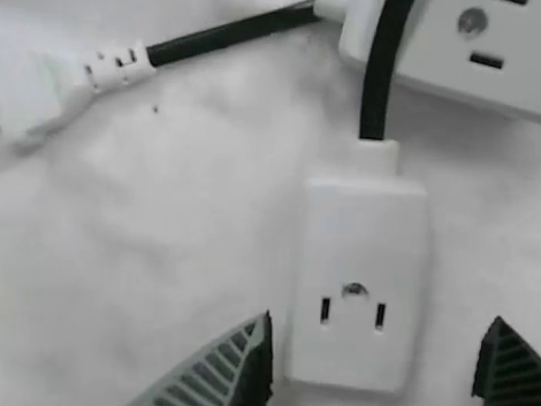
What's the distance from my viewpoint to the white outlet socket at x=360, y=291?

Depth: 0.12 meters.

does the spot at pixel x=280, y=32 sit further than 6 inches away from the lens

No

